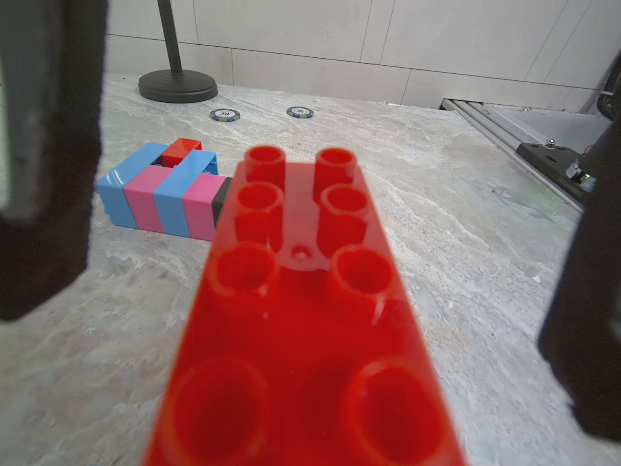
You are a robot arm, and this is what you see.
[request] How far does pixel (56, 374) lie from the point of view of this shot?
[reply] approx. 9.6 centimetres
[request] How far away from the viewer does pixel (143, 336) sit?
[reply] approx. 11.2 centimetres
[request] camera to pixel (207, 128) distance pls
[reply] approx. 28.9 centimetres
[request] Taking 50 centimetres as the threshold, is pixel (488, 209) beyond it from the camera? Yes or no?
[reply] no
